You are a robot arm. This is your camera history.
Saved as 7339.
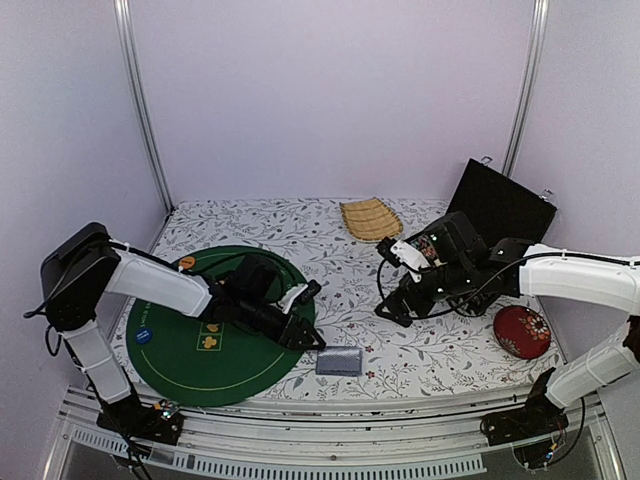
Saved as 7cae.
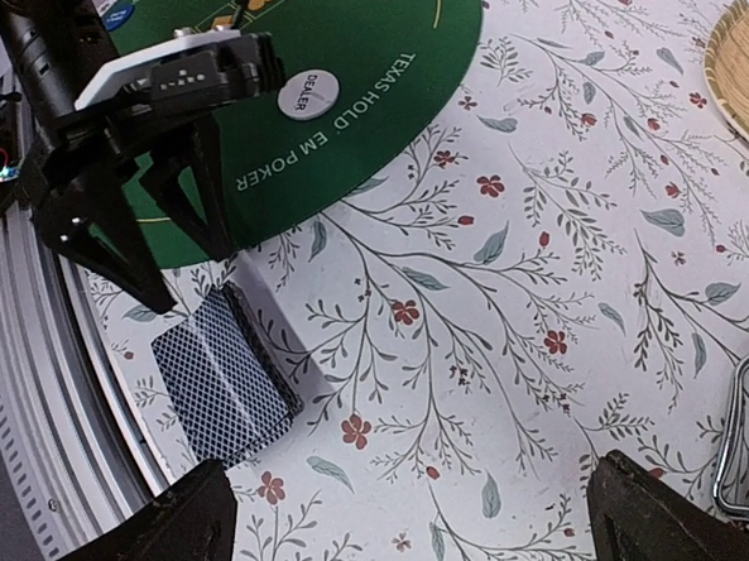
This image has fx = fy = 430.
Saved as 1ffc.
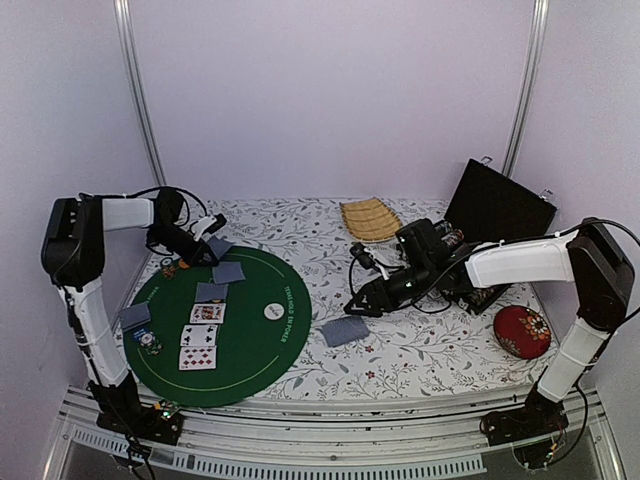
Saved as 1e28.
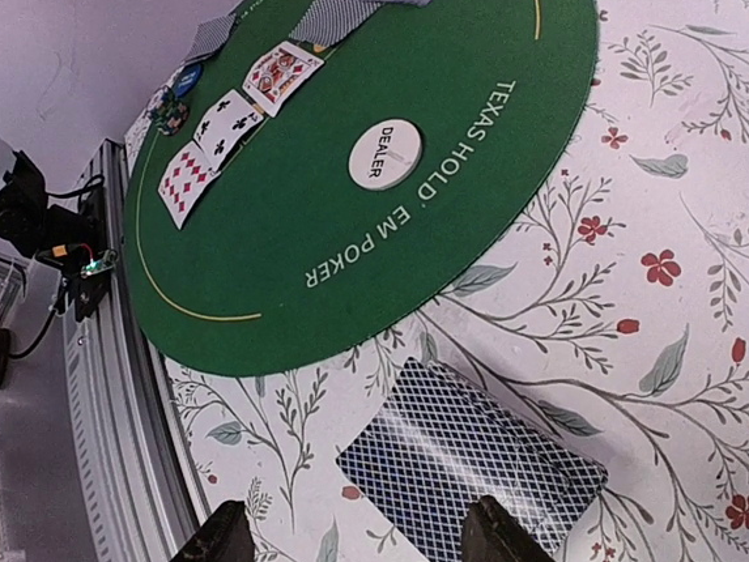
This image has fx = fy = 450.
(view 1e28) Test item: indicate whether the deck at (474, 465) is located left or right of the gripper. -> right
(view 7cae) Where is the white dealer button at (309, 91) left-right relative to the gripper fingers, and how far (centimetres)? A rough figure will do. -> 7 centimetres left or so.
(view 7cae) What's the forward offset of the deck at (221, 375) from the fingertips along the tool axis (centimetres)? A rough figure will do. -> 10 centimetres or so.
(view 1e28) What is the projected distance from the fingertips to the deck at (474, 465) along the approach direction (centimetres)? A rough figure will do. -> 5 centimetres or so.
